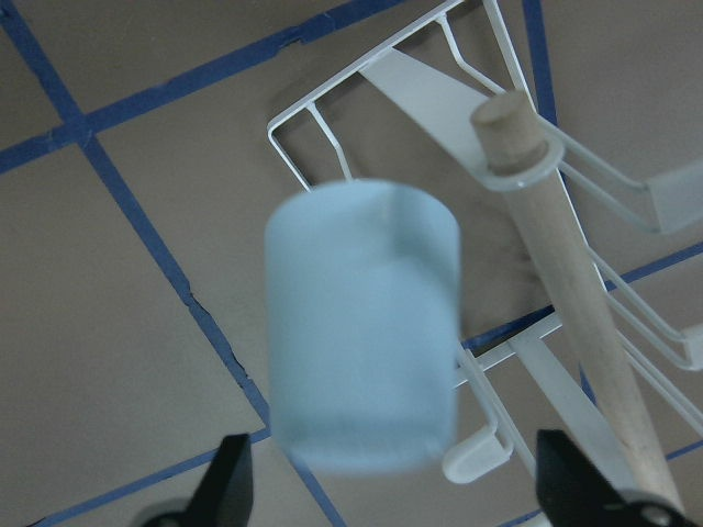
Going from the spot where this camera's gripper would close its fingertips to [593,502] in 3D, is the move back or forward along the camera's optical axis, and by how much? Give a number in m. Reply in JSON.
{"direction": "back", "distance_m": 0.048}

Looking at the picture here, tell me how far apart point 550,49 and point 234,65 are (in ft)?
0.564

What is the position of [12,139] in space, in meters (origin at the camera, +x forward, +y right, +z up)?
(0.252, -0.169, 0.061)

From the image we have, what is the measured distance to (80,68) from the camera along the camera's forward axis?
0.243 m

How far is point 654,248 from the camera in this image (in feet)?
1.199

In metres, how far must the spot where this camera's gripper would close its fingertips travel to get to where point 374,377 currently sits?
0.036

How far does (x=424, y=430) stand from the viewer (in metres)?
0.198

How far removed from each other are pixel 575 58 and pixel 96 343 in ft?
1.080

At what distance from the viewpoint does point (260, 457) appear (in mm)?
389

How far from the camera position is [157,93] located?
0.837 feet

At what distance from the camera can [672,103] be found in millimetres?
312

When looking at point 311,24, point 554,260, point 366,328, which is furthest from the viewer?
point 311,24

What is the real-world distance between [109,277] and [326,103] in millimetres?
160

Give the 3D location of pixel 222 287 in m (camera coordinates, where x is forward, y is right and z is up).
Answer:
(0.314, -0.081, -0.014)

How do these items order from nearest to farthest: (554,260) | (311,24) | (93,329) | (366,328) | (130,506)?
(554,260), (366,328), (311,24), (93,329), (130,506)

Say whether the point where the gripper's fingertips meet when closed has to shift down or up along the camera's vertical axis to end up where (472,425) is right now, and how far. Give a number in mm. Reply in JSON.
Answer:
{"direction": "down", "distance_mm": 75}

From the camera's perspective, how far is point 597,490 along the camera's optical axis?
0.372 feet

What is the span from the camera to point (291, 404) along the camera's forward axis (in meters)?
0.204

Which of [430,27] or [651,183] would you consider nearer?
[651,183]

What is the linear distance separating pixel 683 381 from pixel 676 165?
0.212 metres

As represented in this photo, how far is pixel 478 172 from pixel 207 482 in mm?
99

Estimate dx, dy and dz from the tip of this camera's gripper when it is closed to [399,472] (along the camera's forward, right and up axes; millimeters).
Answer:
(270, 27, -118)

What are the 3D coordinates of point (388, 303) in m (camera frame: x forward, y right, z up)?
(0.197, 0.013, -0.015)

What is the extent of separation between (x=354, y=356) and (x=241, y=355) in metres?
0.168

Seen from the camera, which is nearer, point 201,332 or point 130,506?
point 201,332

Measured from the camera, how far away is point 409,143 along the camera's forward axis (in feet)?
0.956

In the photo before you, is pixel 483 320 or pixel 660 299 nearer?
pixel 483 320
